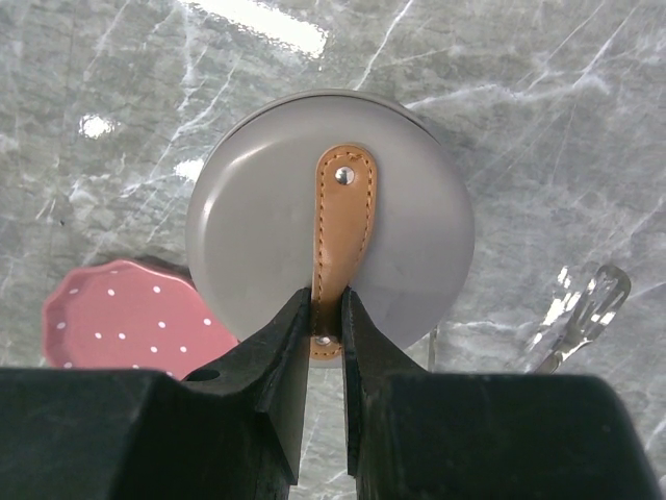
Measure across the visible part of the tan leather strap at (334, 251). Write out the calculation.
True size ≈ 1.6 cm
Opposite edges: (314, 251), (363, 253)
Apparent size = √((363 − 314)² + (253 − 251)²) = 49 px
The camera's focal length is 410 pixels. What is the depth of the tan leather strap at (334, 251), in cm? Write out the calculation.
Distance from the camera = focal length × true size / apparent size = 410 × 1.6 / 49 = 13.4 cm
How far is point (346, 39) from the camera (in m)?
0.27
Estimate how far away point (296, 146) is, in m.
0.13
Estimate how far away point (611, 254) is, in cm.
30.5
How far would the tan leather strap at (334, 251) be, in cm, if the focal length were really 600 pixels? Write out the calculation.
Distance from the camera = focal length × true size / apparent size = 600 × 1.6 / 49 = 19.6 cm
